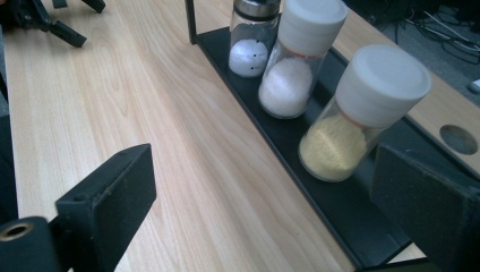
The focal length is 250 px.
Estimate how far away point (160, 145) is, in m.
0.304
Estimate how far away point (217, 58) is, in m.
0.382
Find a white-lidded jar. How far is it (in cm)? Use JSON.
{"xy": [313, 19], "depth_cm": 21.3}
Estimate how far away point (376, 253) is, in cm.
24.6
